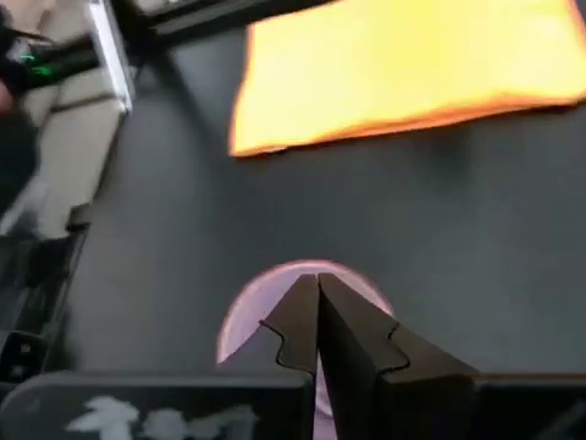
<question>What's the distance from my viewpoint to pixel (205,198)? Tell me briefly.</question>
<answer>The z-distance from the camera to pixel (205,198) is 37.4 cm.</answer>
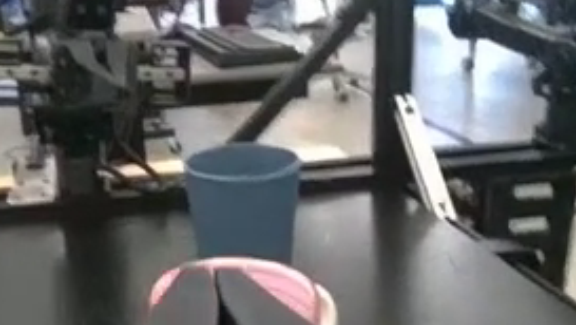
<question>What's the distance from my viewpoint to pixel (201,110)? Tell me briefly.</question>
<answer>The z-distance from the camera to pixel (201,110) is 126.8 cm.</answer>
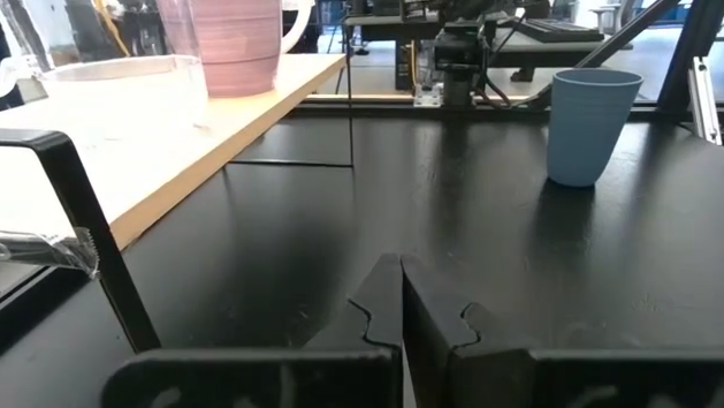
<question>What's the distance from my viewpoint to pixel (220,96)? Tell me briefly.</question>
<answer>The z-distance from the camera to pixel (220,96) is 27.8 cm.</answer>
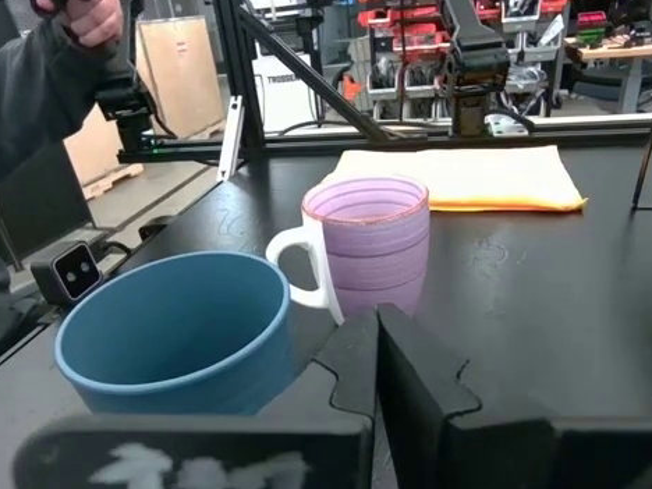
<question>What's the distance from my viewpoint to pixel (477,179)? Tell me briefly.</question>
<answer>The z-distance from the camera to pixel (477,179) is 54.7 cm.</answer>
